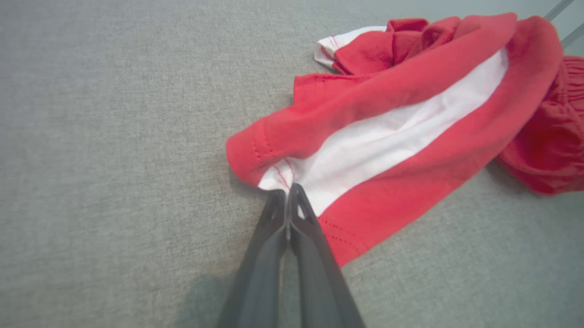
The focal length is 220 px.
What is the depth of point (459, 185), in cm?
12.9
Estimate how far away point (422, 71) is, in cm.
10.3
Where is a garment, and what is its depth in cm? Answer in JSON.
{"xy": [388, 132], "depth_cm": 11.3}
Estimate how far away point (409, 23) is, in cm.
17.7
